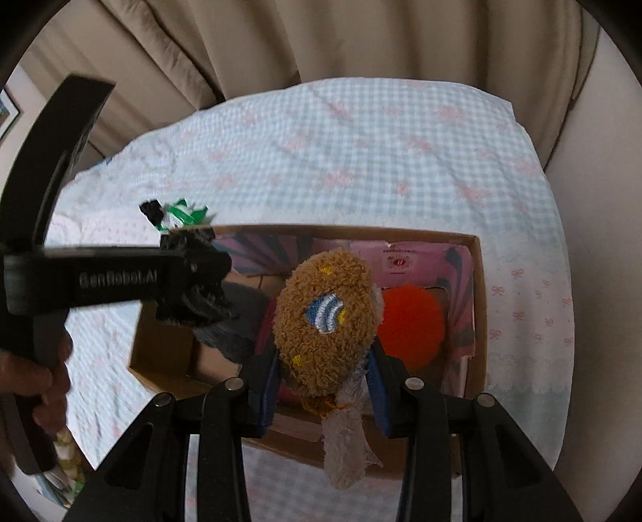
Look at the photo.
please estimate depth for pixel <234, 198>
37.5 centimeters
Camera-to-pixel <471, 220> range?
25.8 centimeters
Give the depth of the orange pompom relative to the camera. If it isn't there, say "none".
18.6 centimeters
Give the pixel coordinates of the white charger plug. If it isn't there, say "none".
none
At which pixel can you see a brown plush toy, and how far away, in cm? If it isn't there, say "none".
<324, 317>, 9.3 centimeters
